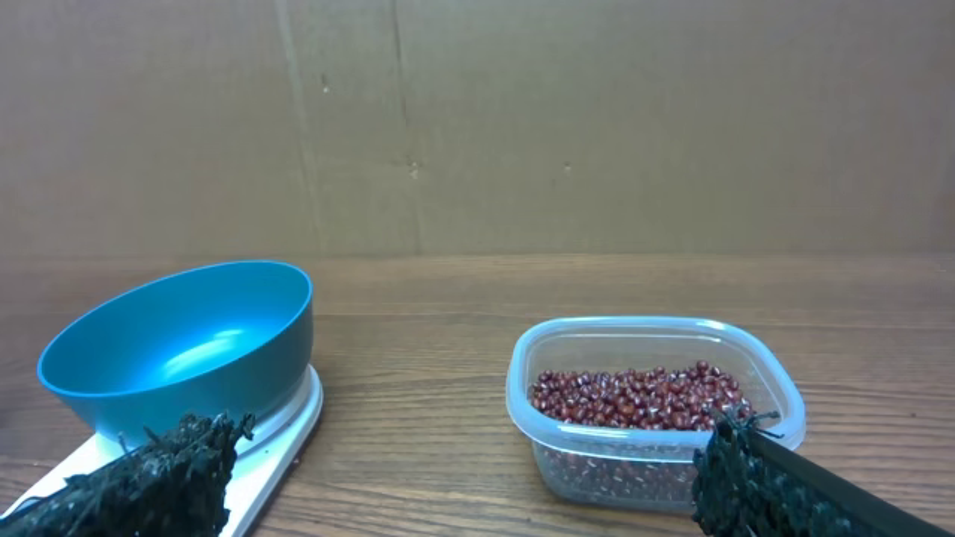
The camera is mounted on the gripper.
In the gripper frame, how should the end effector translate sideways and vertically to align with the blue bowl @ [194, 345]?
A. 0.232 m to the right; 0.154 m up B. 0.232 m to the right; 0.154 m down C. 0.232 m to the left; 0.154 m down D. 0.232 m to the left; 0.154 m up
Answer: C
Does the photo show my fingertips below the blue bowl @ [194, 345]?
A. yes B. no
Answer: A
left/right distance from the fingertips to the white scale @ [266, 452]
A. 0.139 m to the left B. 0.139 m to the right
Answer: A
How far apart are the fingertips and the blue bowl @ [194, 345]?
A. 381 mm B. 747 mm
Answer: A
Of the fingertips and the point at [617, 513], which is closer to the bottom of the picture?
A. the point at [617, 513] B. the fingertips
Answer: A
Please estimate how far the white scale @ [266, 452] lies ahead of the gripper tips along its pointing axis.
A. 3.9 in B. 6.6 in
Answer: B
